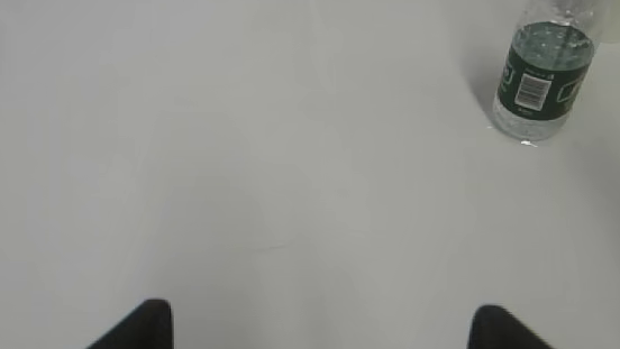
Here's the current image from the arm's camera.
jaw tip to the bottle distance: 14.2 in
